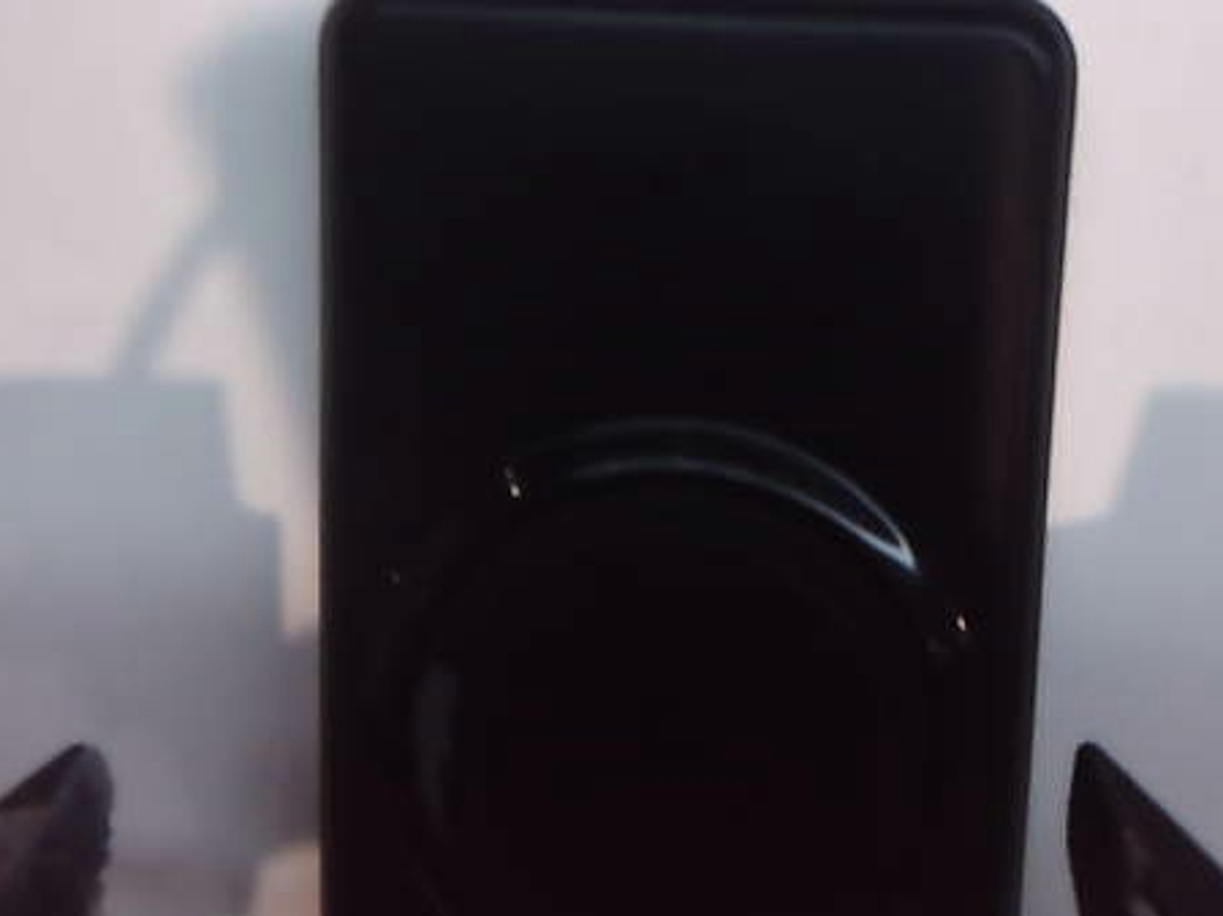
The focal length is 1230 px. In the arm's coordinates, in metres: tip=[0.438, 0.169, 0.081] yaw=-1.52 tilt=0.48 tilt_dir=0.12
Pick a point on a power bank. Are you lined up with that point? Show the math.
Power bank: at (699, 444)
Where the gripper would land: (614, 655)
Offset right in the image: about 0.008 m
Offset up in the image: about 0.020 m
Image right, in the arm's axes = (cos(yaw), sin(yaw)) = (cos(-1.52), sin(-1.52)) = (0.051, -0.999)
Image up, in the arm's axes = (-sin(yaw), cos(yaw)) = (0.999, 0.051)
Move = offset right * image right + offset up * image up = 0.008 * (0.051, -0.999) + 0.020 * (0.999, 0.051) = (0.020, -0.007) m
Target = tip + move = (0.438, 0.169) + (0.020, -0.007) = (0.458, 0.162) m
Length of the move = sqrt(0.020^2 + (-0.007)^2) = 0.021 m
Lined up (within 0.02 m)? 0.021 >= 0.02, so no
